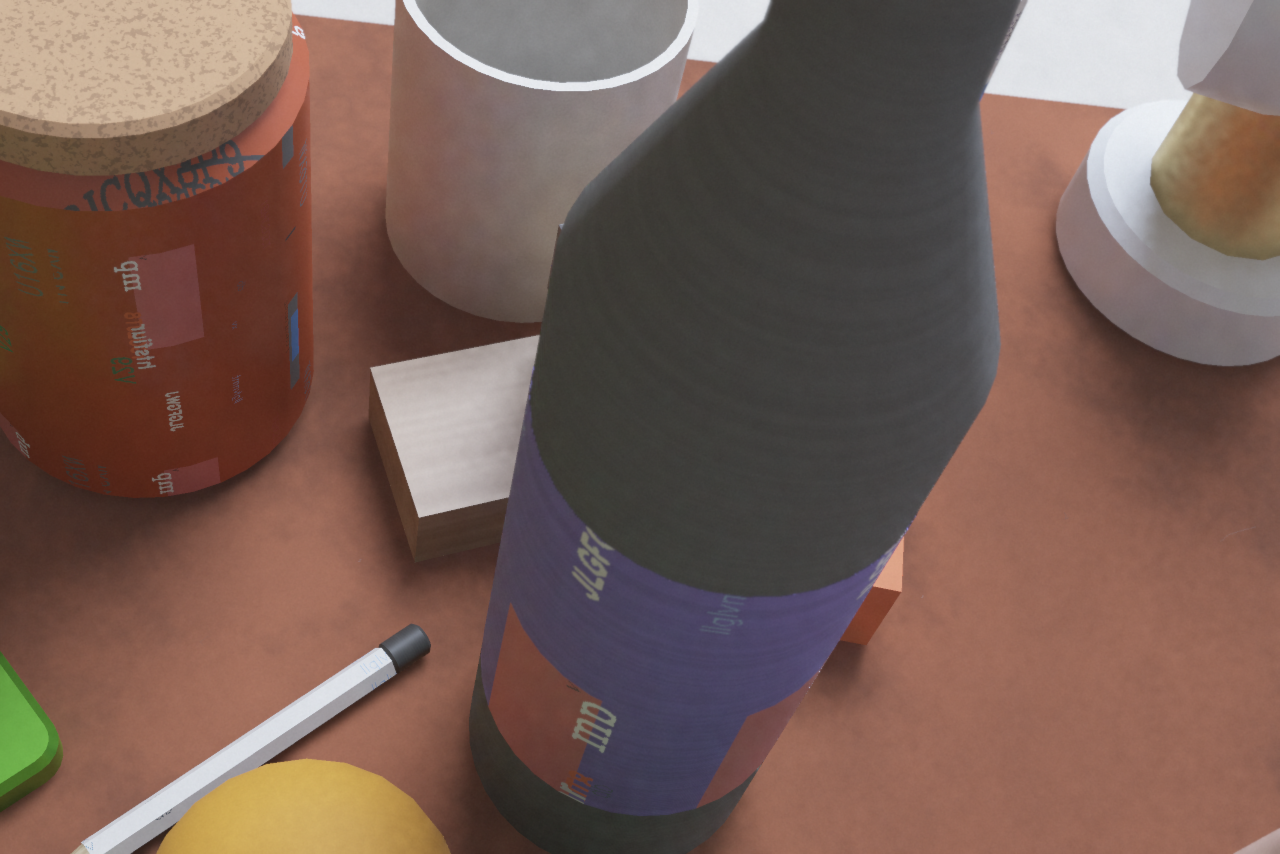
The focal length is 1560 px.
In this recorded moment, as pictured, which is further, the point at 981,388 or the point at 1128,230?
the point at 1128,230

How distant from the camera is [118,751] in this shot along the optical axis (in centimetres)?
38.6

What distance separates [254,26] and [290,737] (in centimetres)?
17.3

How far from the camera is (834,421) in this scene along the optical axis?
9.11 inches

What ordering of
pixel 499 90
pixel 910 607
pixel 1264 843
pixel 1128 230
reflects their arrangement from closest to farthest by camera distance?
pixel 1264 843
pixel 499 90
pixel 910 607
pixel 1128 230

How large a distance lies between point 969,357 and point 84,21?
0.660 feet

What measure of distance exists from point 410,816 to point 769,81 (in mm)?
192

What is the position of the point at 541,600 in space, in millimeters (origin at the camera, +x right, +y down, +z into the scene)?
(-19, 34, 303)

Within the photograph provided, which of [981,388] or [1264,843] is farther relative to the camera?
[981,388]

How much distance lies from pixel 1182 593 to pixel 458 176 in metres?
0.25

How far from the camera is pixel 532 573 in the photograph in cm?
30.1

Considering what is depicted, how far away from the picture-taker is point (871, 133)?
205 mm

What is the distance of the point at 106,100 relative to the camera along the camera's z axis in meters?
0.31

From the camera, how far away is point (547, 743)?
13.47 inches

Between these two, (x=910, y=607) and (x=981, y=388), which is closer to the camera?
(x=981, y=388)

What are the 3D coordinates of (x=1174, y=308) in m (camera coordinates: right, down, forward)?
(0.170, -0.038, 0.496)

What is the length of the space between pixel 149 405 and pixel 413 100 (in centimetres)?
11.1

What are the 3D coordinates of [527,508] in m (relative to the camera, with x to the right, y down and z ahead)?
(-0.021, 0.015, 0.292)

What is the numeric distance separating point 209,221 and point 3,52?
5.3 centimetres

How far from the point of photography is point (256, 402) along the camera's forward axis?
408 mm

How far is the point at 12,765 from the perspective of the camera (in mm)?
368

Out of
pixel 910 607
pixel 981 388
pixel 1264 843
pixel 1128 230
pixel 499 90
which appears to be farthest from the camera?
pixel 1128 230

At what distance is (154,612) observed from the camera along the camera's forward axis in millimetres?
408
